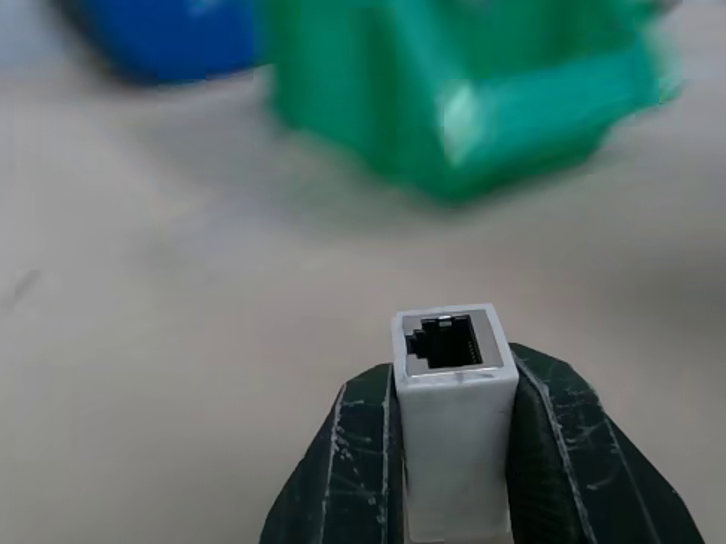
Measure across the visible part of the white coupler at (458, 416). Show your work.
Real size: about 3.9 cm
Endpoints: (451, 306), (468, 542)
Size in the image = sqrt((468 - 451)^2 + (542 - 306)^2) = 237 px
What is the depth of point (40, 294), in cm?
18.6
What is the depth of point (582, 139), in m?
0.232
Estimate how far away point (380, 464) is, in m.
0.067
